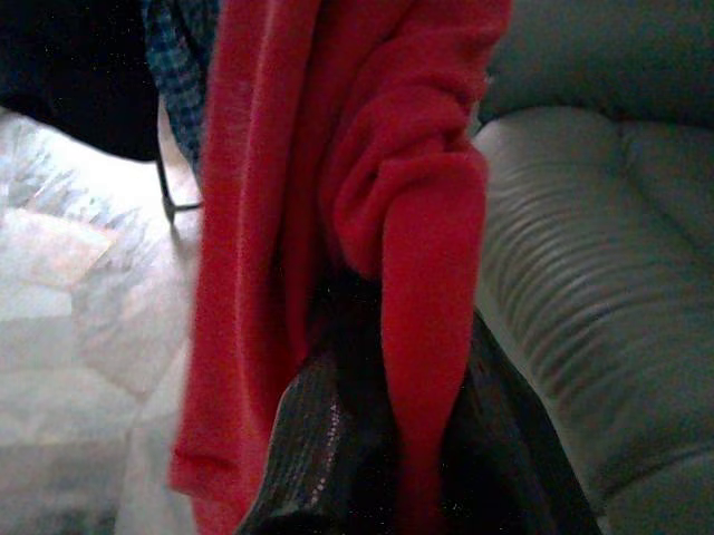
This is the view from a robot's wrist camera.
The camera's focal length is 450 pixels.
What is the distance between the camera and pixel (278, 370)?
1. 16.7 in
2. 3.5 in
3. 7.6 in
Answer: 2
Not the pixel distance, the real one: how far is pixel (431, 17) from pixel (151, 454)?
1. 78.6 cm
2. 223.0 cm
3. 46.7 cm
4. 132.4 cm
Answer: 1
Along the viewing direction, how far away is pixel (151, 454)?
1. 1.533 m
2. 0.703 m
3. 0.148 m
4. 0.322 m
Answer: 2
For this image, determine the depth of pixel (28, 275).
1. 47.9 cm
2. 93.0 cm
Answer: 2
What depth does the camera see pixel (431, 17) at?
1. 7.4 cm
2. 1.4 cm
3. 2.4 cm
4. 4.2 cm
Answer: 1
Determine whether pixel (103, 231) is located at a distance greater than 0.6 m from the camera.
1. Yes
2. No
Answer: 1
